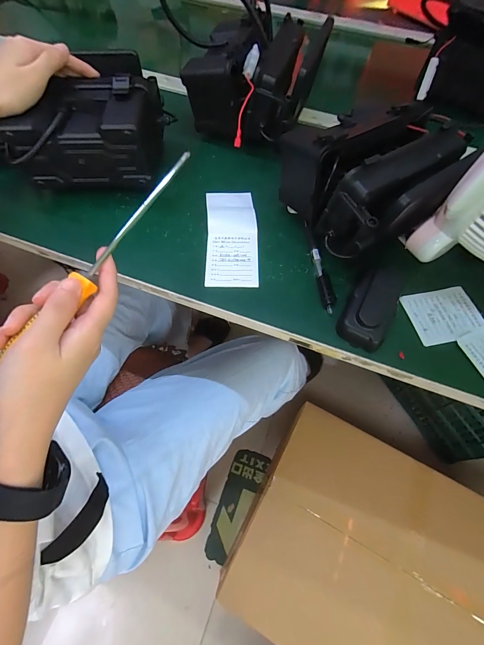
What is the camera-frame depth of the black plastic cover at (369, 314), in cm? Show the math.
Edges: (389, 267), (353, 346)
Real size parallel to the image plane ≈ 9.9 cm
Apparent size = √((389 − 353)² + (346 − 267)²) = 87 px
Focal length ≈ 310 px
Depth = focal length × real size ÷ apparent size = 310 × 9.9 ÷ 87 = 35.3 cm
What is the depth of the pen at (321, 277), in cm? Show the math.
Edges: (312, 248), (332, 314)
Real size parallel to the image plane ≈ 8.3 cm
Apparent size = √((332 − 312)² + (314 − 248)²) = 69 px
Depth = focal length × real size ÷ apparent size = 310 × 8.3 ÷ 69 = 37.3 cm
